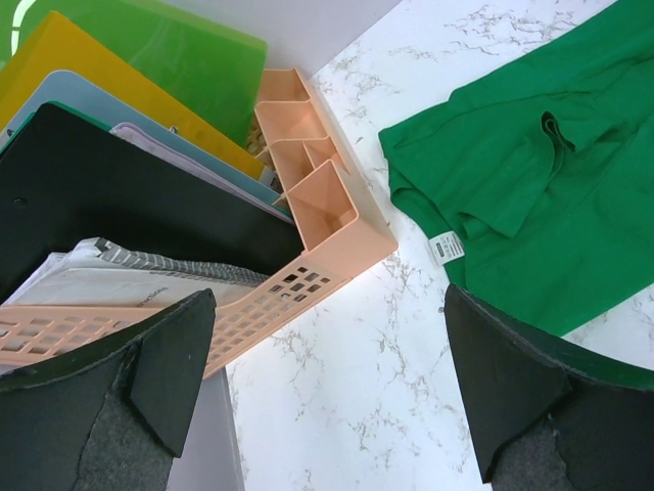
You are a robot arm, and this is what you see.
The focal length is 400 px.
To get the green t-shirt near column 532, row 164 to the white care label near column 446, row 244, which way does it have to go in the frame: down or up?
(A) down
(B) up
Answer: (A)
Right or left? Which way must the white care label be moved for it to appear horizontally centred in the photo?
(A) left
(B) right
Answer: (A)
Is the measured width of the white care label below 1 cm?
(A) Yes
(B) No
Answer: (B)
